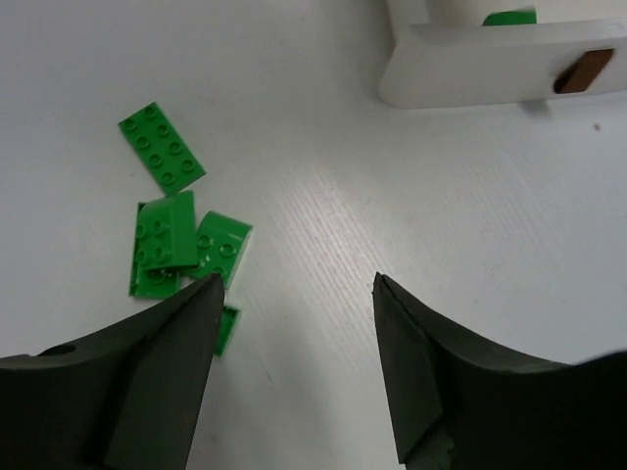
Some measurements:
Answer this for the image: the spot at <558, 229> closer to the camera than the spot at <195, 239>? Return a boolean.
false
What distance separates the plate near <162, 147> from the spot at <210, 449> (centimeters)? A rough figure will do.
21
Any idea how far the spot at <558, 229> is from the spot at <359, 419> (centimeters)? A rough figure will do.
21
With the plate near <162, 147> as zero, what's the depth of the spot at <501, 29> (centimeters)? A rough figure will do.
-4
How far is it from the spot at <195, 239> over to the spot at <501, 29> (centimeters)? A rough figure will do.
23
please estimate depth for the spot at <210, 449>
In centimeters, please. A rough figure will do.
25
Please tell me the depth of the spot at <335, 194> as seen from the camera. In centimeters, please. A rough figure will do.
28
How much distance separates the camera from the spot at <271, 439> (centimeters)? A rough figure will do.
25
